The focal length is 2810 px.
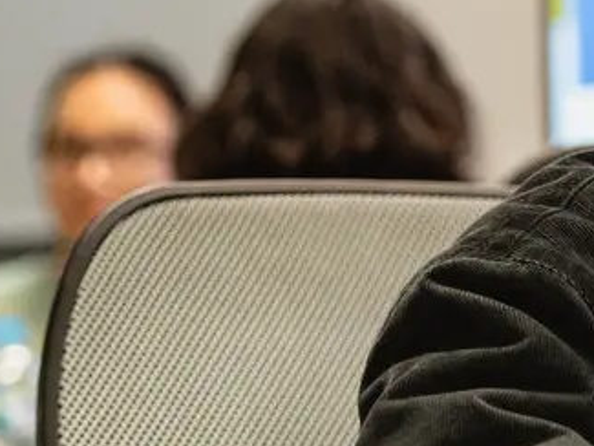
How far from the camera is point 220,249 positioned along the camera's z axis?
1499 mm

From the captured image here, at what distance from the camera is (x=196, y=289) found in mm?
1482

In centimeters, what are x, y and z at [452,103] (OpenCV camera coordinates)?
(18, -14, 323)

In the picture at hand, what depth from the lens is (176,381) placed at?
145 centimetres

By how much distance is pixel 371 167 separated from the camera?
3188 millimetres

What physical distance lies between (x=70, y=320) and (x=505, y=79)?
2.72 metres

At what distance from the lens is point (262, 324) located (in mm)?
1499

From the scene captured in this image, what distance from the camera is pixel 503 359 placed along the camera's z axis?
1174 millimetres

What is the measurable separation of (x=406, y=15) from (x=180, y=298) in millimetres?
1807

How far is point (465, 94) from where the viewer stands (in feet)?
10.7

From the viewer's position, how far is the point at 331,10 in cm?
323

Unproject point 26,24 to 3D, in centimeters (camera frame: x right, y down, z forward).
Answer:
(-44, -33, 470)

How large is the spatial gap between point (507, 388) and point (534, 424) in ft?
0.12

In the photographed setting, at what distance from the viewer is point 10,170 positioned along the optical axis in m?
4.73

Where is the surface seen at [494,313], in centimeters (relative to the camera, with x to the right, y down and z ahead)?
(8, 4, 119)
